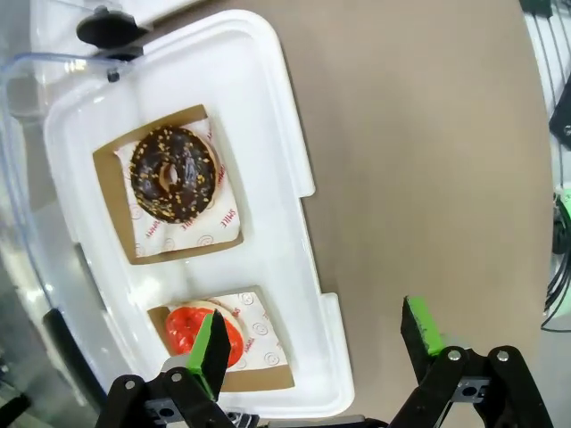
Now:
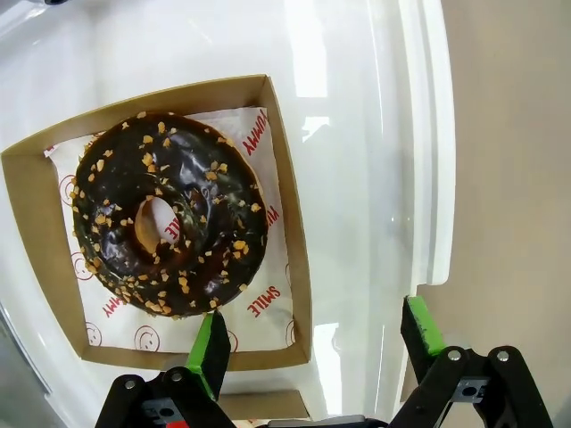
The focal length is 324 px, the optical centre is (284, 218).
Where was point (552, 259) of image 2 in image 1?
[430, 185]
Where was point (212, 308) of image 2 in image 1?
[193, 212]
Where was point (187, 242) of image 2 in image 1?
[179, 179]
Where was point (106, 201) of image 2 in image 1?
[145, 167]
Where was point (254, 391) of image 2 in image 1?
[231, 285]
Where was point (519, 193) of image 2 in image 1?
[375, 139]
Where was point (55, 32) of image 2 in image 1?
[114, 91]
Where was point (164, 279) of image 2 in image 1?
[170, 197]
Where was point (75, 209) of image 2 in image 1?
[131, 174]
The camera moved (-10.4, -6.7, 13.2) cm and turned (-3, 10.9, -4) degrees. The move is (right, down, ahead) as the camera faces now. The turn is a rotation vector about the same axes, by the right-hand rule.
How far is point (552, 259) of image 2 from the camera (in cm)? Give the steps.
Match in image 1: (430, 185)
Lens distortion: too large to triangulate
Estimated depth ≈ 17.0 cm
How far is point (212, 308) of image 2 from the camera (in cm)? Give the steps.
Match in image 1: (193, 212)
Lens distortion: small
Corrected for the turn = (193, 212) rotated by (3, -10.9, 4) degrees = (123, 185)
Shift in y = 185 - 308 = -123 px
Pixels from centre = 185 - 218 = -33 px
Depth = (focal length * move down - pixels from centre * move ahead) / shift = (324 * (-6.7) - (-33) * 13.2) / (-123) = (-2170.8 - (-435.6)) / (-123) = -1735.2 / (-123) = 14.1 cm
